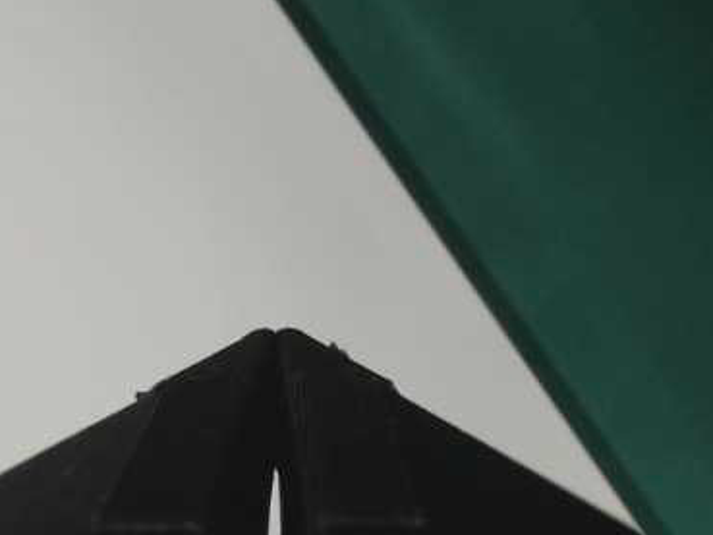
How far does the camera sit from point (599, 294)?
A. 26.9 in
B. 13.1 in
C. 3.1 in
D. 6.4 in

B

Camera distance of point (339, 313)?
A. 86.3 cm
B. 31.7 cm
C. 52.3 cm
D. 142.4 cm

B

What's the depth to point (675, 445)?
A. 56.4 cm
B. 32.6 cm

B

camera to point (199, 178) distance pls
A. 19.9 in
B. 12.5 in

B

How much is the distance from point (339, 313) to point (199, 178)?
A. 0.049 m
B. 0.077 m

A

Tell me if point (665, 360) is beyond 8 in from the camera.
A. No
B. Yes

B

